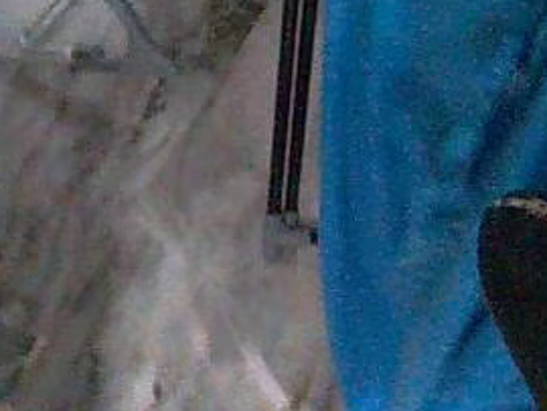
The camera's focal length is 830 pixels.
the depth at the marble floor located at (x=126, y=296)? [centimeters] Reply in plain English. The marble floor located at (x=126, y=296) sits about 96.7 centimeters away.
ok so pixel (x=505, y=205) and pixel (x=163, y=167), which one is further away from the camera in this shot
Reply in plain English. Pixel (x=163, y=167), by depth.
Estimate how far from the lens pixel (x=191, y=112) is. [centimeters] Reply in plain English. I'd estimate 117.7 centimeters.
